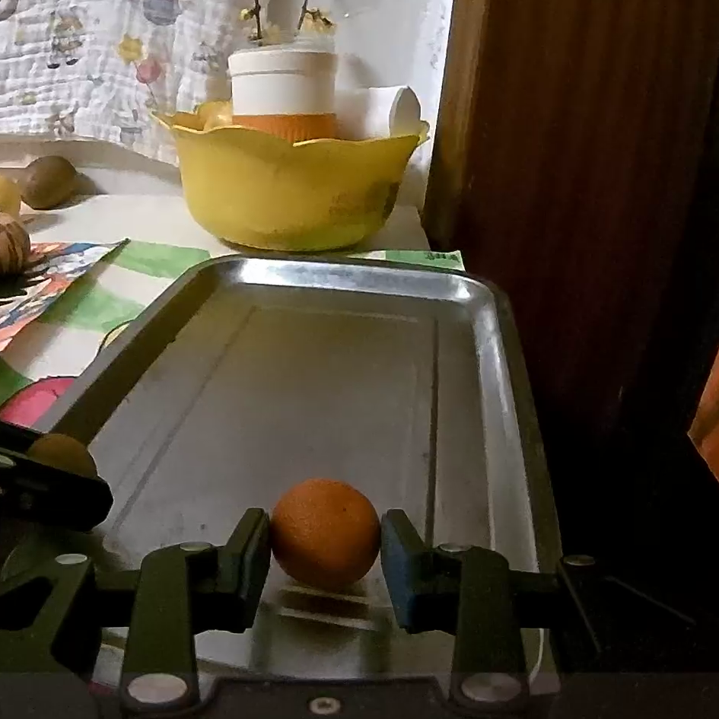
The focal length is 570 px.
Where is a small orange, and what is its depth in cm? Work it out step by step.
Position in the image: (325, 527)
Endpoints: (315, 587), (333, 480)
Size in the image = √((333 − 315)² + (587 − 480)²) = 109 px
True size ≈ 2.9 cm
Distance from the camera = focal length × true size / size in the image = 570 × 2.9 / 109 = 15.2 cm
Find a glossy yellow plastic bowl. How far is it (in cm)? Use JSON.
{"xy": [257, 191], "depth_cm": 36.3}
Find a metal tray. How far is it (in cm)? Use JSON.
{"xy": [270, 373], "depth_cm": 28.2}
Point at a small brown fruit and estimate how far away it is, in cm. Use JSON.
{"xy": [50, 180], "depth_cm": 49.1}
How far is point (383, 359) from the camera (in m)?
0.30
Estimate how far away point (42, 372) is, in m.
0.26
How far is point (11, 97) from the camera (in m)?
0.46
